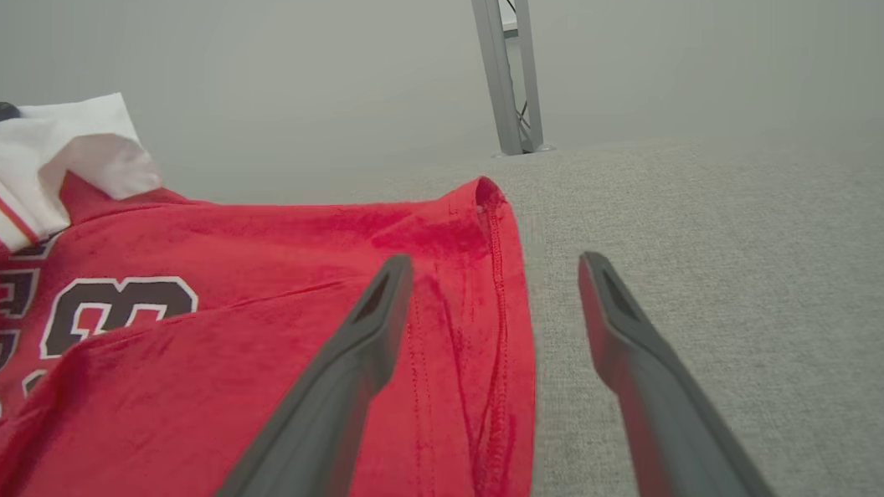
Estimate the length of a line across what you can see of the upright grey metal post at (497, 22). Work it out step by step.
True span: about 7.4 cm
Opposite edges: (477, 26), (530, 18)
Apparent span = sqrt((530 - 477)^2 + (26 - 18)^2) = 54 px
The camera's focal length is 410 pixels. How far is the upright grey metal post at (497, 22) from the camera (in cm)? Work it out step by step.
Depth = focal length * true span / apparent span = 410 * 7.4 / 54 = 56.2 cm
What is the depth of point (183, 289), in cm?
20.7
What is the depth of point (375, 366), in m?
0.081
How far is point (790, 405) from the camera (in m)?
0.137
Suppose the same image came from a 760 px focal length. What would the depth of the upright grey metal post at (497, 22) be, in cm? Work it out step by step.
Depth = focal length * true span / apparent span = 760 * 7.4 / 54 = 104.1 cm
